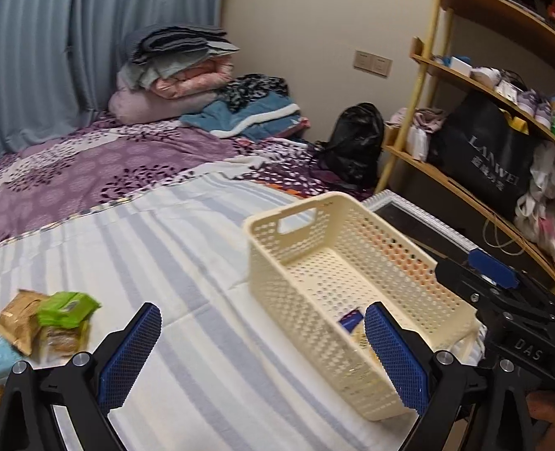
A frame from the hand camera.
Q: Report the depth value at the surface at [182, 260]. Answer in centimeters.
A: 37.2 centimeters
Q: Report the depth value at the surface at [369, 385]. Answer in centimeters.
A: 18.8 centimeters
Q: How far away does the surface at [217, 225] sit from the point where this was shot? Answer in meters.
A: 0.460 meters
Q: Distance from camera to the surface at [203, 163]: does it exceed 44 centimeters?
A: yes
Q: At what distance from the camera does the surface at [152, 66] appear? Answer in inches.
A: 36.8 inches
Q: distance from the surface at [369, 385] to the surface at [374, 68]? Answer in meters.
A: 1.129 meters
